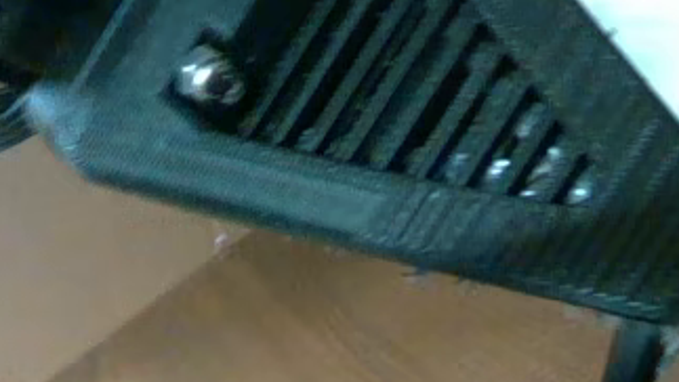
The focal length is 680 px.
Query: Is the point at (600, 307) nearer the camera than the point at (74, 292) is? Write 1 for yes and 0 for no.
Result: 1
Query: Is the point at (171, 101) nearer the camera than the point at (272, 341) is? Write 1 for yes and 0 for no.
Result: 1
Query: Is the point at (356, 267) nearer the camera than the point at (45, 370) is? Write 1 for yes and 0 for no.
Result: 1
Query: Can you tell how far the point at (495, 9) is from the camera?
Result: 78 mm
Query: How far apart are the point at (356, 267) and the point at (600, 307) in real space, point to point?
Result: 719 mm
Query: Straight-line distance, the point at (495, 9) to the point at (171, 101)?
Result: 42 mm
